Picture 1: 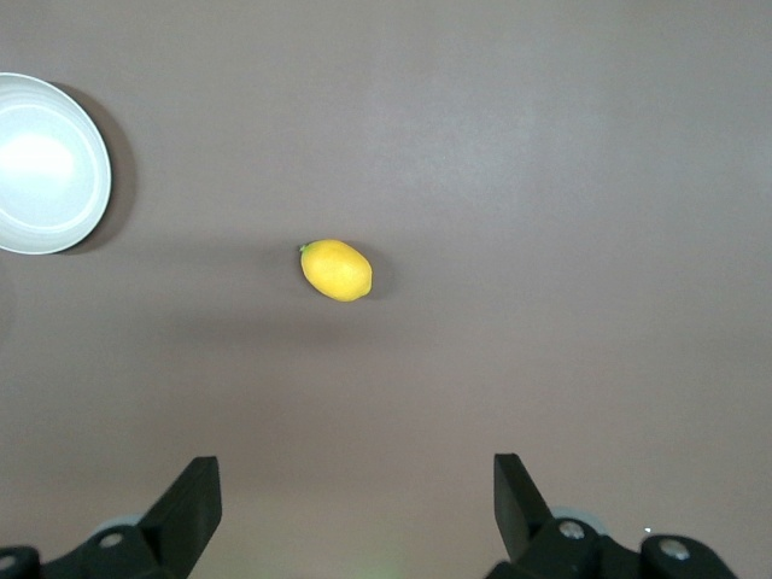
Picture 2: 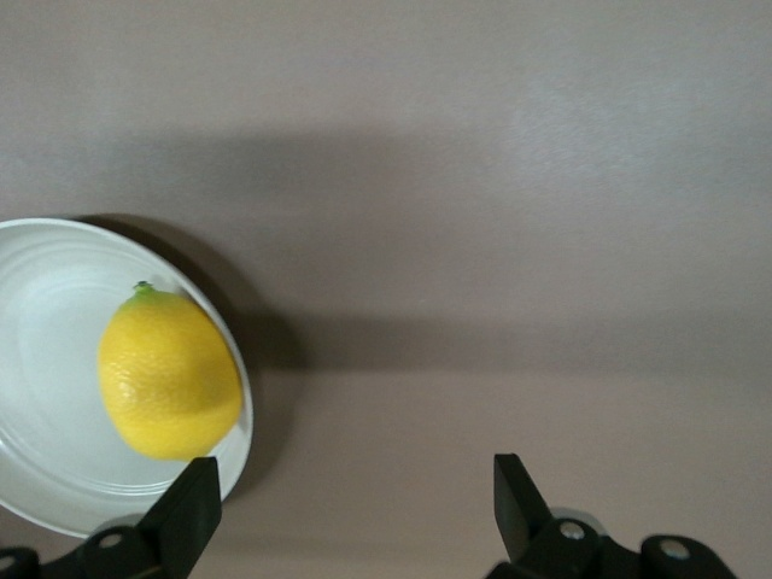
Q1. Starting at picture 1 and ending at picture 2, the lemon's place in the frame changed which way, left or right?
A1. left

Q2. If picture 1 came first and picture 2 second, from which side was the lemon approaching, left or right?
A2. right

